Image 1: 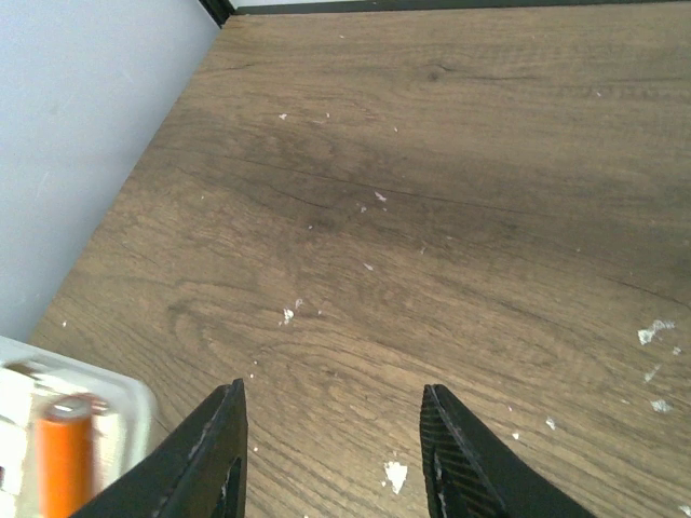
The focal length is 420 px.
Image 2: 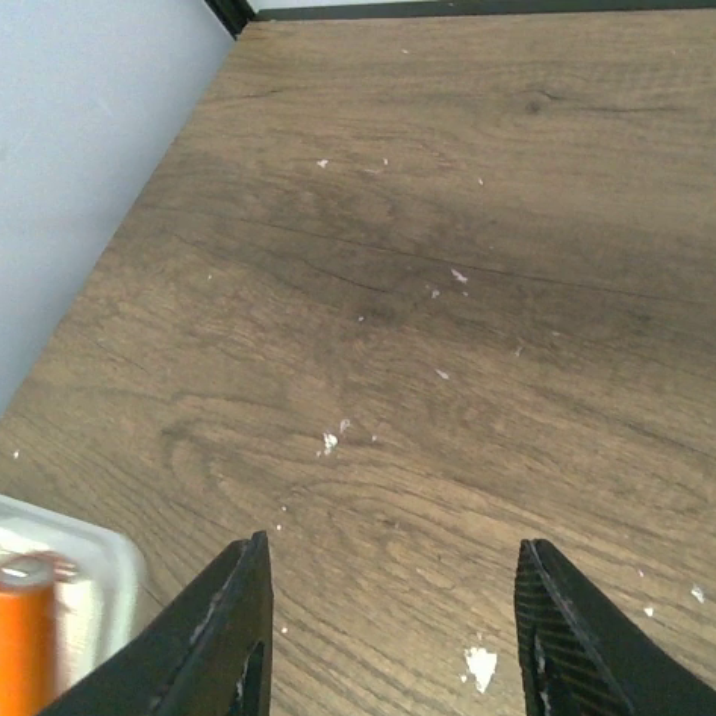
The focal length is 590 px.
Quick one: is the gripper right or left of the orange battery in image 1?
right
